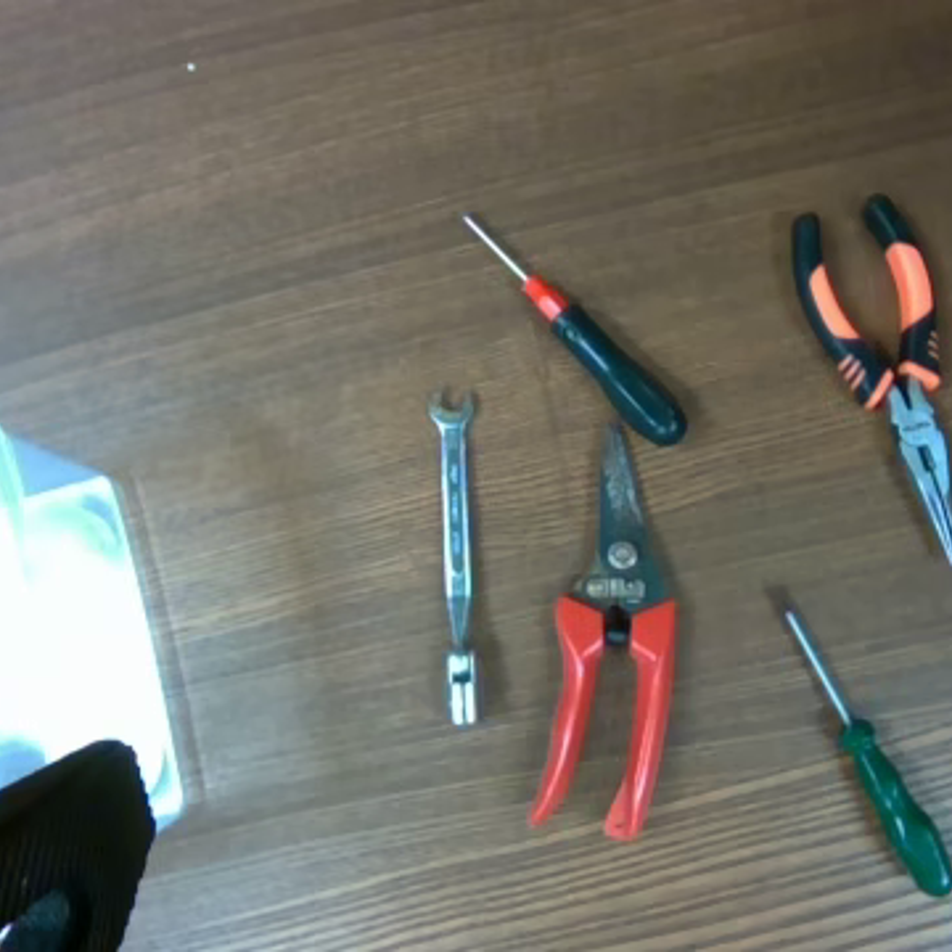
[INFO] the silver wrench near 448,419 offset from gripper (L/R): Left by 5.3 cm
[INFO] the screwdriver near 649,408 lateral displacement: Right by 3.6 cm
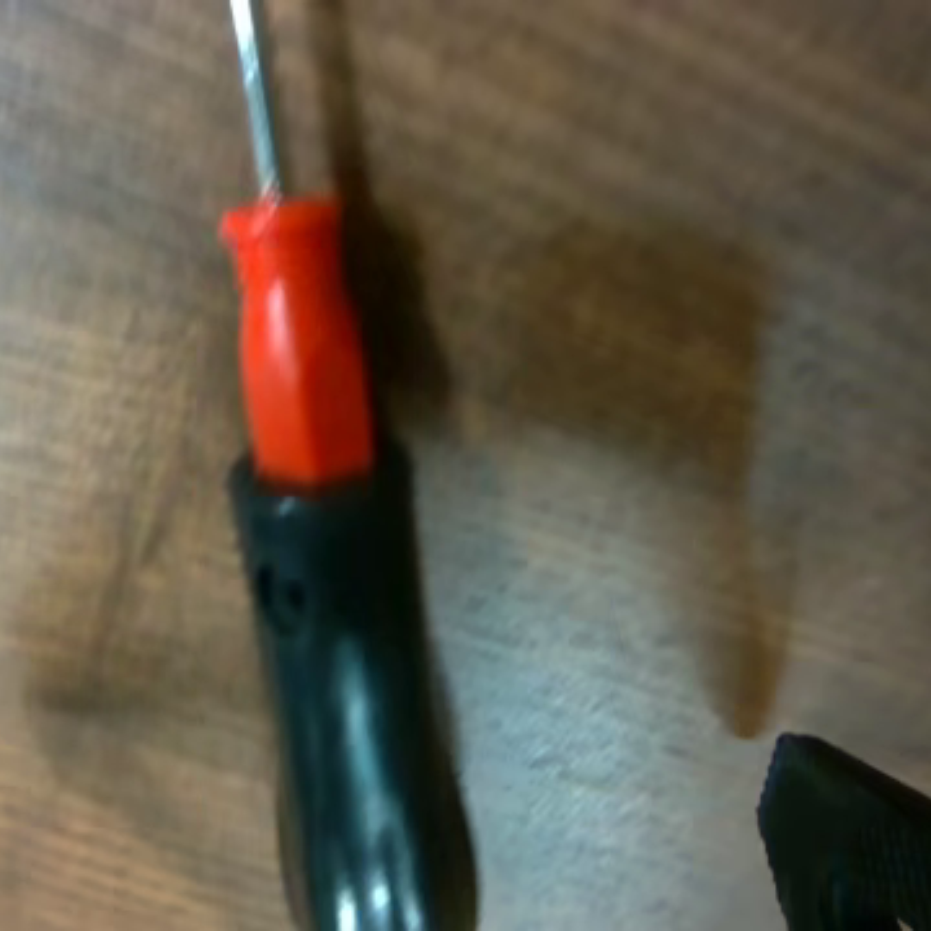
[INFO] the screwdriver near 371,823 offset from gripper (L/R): Right by 0.2 cm
